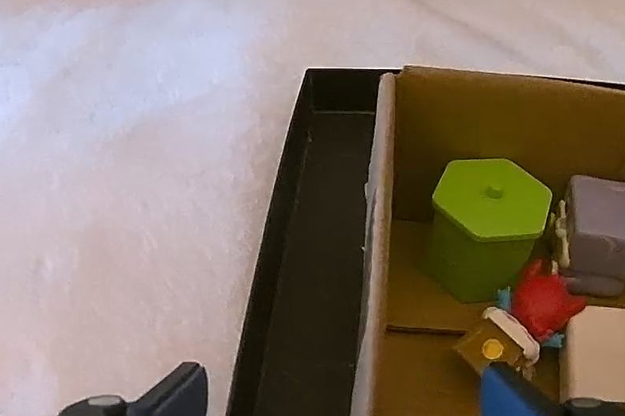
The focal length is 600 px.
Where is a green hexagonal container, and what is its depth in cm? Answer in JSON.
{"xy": [482, 237], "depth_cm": 24.9}
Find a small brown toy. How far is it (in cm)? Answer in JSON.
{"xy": [494, 346], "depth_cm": 25.0}
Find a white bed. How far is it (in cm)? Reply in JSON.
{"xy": [35, 180], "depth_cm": 38.1}
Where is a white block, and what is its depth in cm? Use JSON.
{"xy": [603, 367], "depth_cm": 24.0}
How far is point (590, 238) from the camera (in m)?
0.259
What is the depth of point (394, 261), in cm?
30.2
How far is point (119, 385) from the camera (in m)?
0.273
